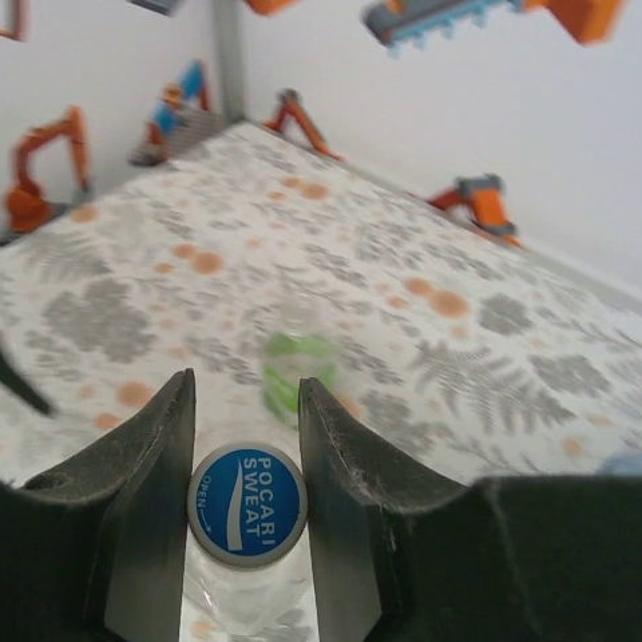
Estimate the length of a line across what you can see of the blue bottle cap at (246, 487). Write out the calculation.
Real span ~ 2.8 cm
Edges: (246, 443), (246, 567)
Apparent span = 567 - 443 = 124 px
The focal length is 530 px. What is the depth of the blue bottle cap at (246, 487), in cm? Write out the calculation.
Depth = focal length * real span / apparent span = 530 * 2.8 / 124 = 12.0 cm
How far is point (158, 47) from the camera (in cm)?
78.8
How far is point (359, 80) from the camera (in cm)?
72.8
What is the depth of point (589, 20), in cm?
49.2
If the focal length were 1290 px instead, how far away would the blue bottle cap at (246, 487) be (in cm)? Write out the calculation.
Depth = focal length * real span / apparent span = 1290 * 2.8 / 124 = 29.1 cm
